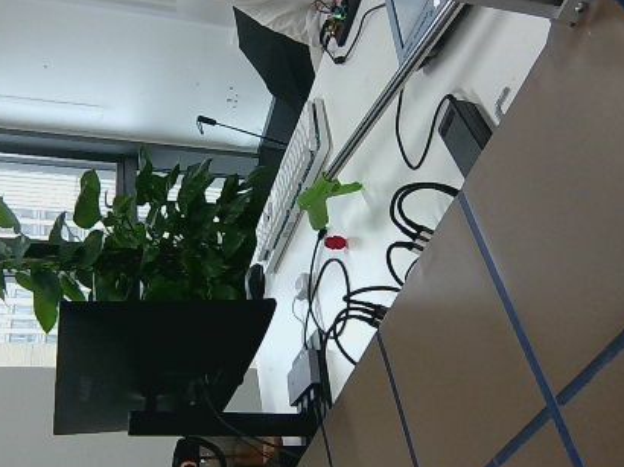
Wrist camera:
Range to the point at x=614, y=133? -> 50.7 centimeters
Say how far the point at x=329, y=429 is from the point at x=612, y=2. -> 69.4 centimeters
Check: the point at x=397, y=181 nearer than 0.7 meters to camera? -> no
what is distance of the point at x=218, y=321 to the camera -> 108.6 centimeters
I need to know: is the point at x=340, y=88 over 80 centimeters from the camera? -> yes
